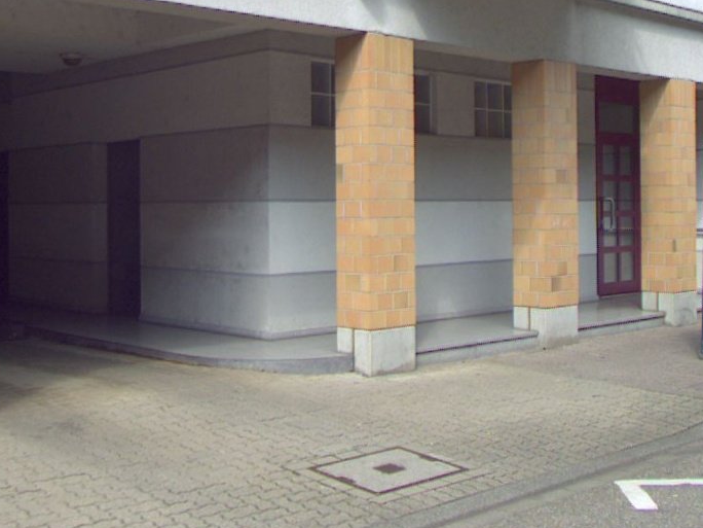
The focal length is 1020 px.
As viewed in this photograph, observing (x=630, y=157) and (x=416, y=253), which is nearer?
(x=416, y=253)

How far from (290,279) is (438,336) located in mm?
1510

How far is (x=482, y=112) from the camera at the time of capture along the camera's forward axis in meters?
12.0

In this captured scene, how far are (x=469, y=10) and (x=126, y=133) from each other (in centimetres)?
408

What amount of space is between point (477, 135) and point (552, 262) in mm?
1954

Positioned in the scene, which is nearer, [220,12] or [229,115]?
[220,12]

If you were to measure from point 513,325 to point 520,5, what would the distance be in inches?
122

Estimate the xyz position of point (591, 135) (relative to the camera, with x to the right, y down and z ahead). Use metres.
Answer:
(3.04, -1.61, 13.48)

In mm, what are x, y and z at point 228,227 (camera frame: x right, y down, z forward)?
(-1221, -347, 10008)

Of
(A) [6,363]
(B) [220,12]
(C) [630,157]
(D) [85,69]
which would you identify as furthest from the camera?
(C) [630,157]

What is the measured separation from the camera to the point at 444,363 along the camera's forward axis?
9.34 m

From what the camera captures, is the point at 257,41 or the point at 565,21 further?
the point at 565,21

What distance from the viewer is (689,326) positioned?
12196 mm

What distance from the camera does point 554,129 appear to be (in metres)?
10.5

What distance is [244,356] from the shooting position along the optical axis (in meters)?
8.49

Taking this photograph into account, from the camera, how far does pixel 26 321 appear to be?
42.3 feet

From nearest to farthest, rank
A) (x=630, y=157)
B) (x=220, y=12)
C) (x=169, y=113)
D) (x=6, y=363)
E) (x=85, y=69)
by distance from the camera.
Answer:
1. (x=220, y=12)
2. (x=6, y=363)
3. (x=169, y=113)
4. (x=85, y=69)
5. (x=630, y=157)

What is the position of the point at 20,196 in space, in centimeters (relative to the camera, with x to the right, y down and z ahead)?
(-435, -85, 1298)

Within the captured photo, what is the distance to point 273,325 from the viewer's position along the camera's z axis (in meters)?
9.65

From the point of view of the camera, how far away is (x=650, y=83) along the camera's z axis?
491 inches

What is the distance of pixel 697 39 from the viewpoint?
41.4ft

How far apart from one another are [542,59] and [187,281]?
420cm

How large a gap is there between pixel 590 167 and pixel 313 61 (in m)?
4.91
